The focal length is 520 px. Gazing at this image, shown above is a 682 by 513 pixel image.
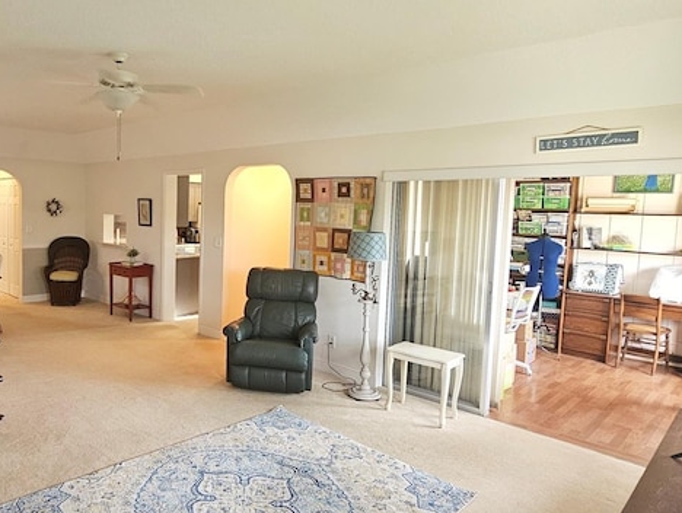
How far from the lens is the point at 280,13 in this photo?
2.99m

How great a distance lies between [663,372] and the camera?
5825 mm

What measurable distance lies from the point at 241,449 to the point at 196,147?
3956mm

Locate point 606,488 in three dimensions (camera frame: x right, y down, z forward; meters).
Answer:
(1.56, 1.38, 3.25)

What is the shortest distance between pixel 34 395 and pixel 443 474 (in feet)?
10.8

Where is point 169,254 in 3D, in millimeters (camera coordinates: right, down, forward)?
(-2360, -32, 6961)

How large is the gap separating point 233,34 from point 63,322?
16.5 ft

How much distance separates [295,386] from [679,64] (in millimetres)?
3527

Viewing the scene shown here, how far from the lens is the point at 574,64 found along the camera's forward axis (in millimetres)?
3505

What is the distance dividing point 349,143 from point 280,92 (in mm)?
880

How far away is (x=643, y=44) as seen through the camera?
3262 millimetres

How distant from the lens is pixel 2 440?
10.9 feet

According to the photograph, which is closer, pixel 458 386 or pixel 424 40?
pixel 424 40

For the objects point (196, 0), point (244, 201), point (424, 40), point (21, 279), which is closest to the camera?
point (196, 0)

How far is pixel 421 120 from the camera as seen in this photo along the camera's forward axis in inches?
170

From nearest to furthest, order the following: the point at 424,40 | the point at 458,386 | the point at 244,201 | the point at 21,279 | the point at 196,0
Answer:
the point at 196,0 < the point at 424,40 < the point at 458,386 < the point at 244,201 < the point at 21,279

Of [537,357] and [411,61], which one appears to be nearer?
[411,61]

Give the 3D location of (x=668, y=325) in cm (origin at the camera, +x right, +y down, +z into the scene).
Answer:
(359, 76, 609)

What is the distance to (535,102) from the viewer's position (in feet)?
12.2

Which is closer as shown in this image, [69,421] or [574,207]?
[69,421]

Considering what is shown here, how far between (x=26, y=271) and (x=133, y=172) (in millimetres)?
2466

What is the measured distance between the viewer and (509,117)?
3.87 meters

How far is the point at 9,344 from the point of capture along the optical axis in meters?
5.52
